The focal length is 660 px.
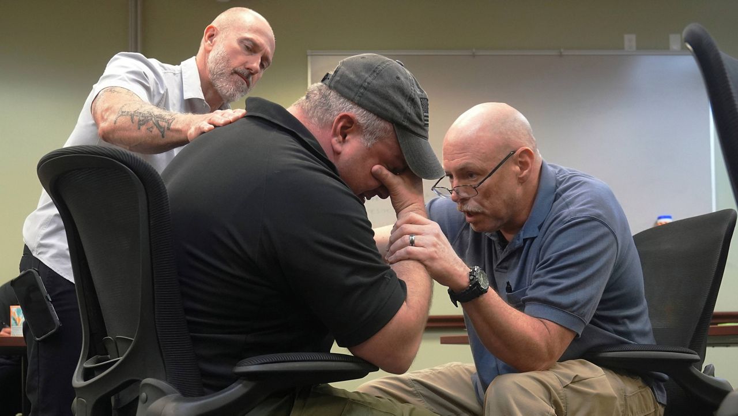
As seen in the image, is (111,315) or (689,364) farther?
(689,364)

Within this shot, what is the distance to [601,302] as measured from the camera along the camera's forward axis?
66.5 inches

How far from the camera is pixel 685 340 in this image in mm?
1738

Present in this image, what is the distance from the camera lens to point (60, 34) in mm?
4449

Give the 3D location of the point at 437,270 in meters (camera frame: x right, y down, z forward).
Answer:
(0.15, 0.13, 1.42)

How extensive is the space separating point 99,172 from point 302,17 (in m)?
3.65

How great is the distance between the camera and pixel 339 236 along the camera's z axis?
44.9 inches

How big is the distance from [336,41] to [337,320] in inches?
143

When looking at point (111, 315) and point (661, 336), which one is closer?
point (111, 315)

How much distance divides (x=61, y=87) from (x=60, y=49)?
0.84ft

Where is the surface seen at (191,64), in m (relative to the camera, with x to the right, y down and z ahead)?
(-0.61, -0.49, 2.27)

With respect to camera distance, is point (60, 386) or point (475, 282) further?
point (60, 386)

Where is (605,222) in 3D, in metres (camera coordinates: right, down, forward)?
(0.59, 0.04, 1.65)

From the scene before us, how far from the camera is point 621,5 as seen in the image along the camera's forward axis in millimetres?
4691

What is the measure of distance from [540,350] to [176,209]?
87 cm

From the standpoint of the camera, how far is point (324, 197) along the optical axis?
1.15 meters

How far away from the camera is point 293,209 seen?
113 centimetres

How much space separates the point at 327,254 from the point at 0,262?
3943mm

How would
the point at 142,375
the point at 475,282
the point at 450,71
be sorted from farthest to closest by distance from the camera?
1. the point at 450,71
2. the point at 475,282
3. the point at 142,375

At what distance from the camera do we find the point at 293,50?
14.8 ft

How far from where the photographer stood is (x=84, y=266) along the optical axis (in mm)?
1241

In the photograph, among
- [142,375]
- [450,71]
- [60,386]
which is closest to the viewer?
[142,375]

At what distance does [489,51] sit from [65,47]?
9.41 feet
